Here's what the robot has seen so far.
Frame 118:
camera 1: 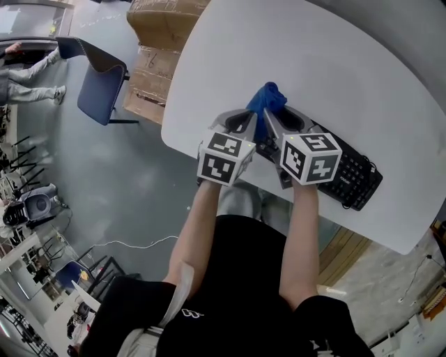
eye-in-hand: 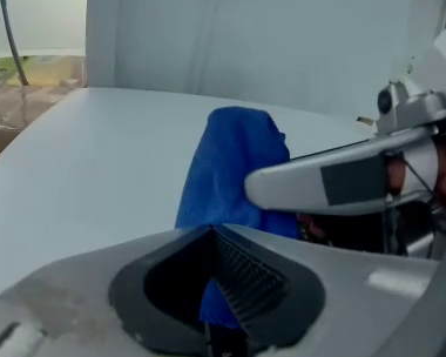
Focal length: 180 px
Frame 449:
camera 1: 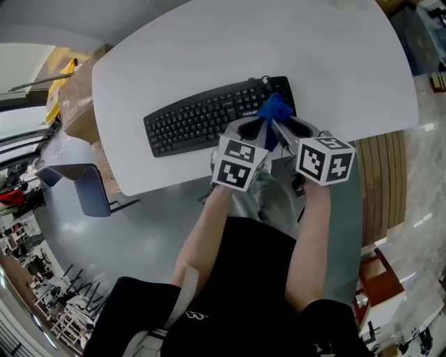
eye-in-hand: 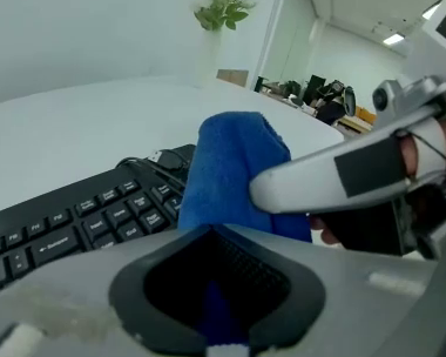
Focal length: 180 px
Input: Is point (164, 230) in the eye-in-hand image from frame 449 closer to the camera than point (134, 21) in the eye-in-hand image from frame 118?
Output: Yes
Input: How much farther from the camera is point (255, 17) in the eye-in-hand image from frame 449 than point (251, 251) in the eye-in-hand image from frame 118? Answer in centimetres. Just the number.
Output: 84.9
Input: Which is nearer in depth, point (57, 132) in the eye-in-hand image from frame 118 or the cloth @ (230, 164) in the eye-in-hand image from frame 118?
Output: cloth @ (230, 164) in the eye-in-hand image from frame 118
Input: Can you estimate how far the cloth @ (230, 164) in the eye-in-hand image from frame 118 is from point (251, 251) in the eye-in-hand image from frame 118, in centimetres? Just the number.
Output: 5.7
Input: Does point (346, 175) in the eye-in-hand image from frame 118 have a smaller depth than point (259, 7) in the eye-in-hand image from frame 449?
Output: Yes
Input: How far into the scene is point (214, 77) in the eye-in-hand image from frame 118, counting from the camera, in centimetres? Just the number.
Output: 53.2
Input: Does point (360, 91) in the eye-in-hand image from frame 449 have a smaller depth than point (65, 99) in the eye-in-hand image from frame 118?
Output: No
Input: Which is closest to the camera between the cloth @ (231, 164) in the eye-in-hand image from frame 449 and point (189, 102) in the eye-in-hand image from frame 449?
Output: cloth @ (231, 164) in the eye-in-hand image from frame 449
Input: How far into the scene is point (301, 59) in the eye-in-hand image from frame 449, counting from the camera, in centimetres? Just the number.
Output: 304.8
